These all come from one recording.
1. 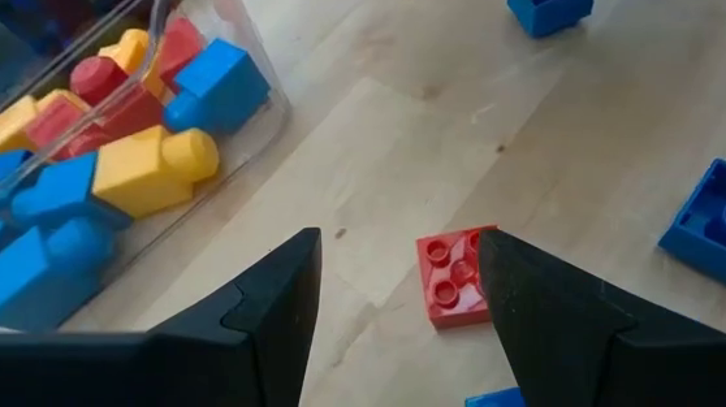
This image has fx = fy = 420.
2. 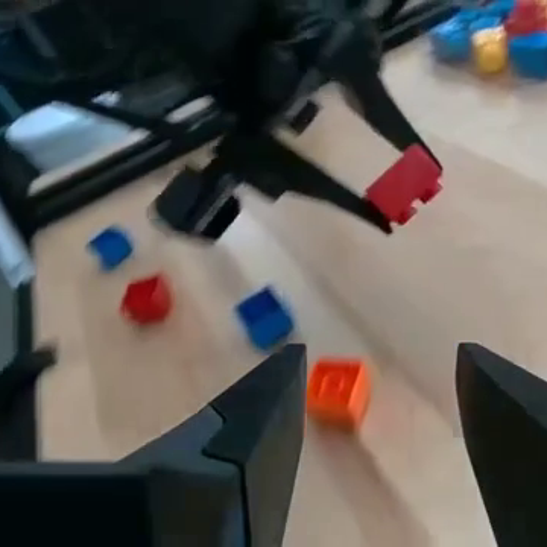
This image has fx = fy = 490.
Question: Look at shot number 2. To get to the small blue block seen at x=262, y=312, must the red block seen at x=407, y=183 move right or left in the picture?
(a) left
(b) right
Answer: (a)

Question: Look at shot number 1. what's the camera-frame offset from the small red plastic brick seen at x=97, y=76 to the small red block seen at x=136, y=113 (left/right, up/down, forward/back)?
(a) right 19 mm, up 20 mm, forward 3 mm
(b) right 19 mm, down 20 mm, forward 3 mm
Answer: (b)

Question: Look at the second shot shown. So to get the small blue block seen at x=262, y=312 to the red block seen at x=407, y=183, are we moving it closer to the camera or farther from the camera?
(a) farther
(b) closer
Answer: (b)

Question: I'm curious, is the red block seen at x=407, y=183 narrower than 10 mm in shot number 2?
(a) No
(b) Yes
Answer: (a)

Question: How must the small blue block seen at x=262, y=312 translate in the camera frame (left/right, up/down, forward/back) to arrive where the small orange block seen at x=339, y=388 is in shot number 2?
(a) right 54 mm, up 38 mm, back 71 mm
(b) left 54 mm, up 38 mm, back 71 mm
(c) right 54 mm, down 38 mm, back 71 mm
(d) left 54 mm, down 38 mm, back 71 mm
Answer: (c)

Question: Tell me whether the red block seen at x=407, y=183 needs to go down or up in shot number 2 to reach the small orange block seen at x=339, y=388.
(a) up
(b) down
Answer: (b)

